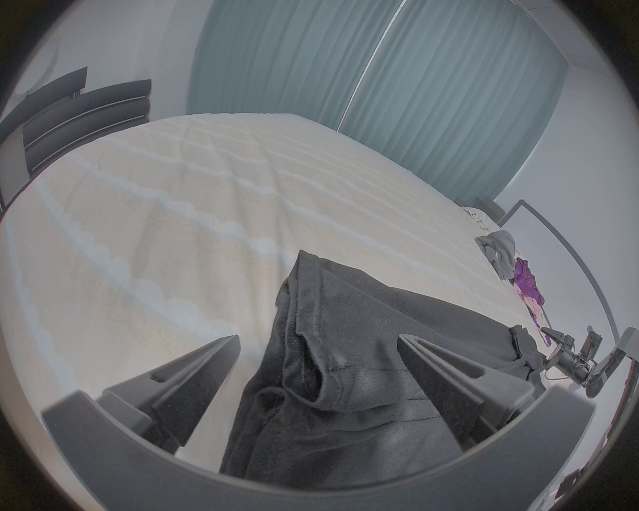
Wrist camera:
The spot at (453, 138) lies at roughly 40.5 in from the camera.
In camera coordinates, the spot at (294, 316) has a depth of 4.1 in.
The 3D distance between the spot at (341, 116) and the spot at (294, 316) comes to 61.7 in.
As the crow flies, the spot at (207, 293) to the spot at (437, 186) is 72.6 in.
